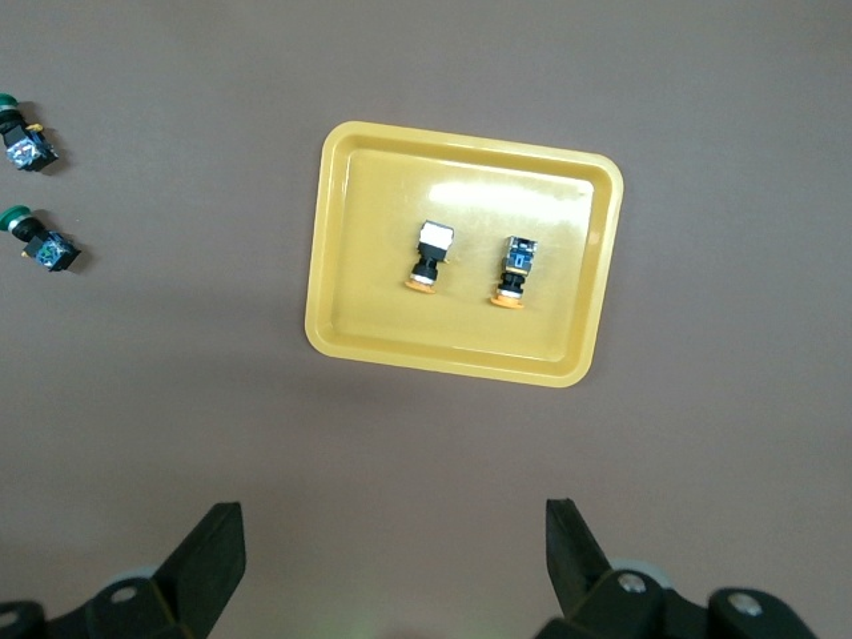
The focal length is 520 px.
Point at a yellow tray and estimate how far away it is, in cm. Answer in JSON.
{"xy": [389, 179], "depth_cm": 59.2}
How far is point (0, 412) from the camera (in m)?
0.649
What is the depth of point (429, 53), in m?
0.570
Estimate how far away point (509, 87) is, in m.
0.573
